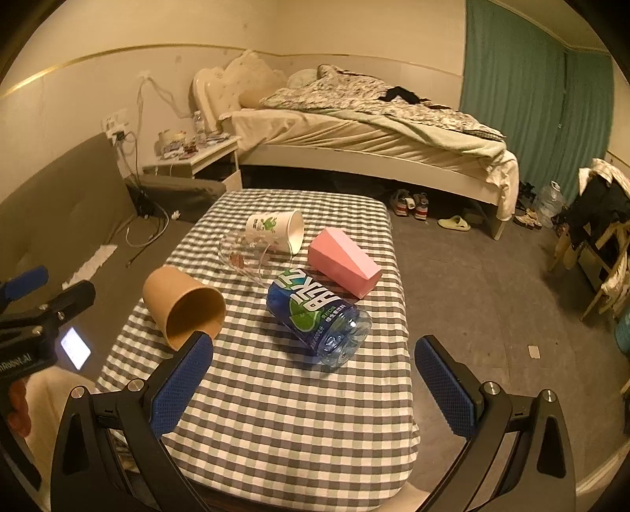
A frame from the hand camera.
The white printed paper cup @ <280, 228> is approximately 0.058 m in width.
In real life, the white printed paper cup @ <280, 228> is about 0.098 m long.
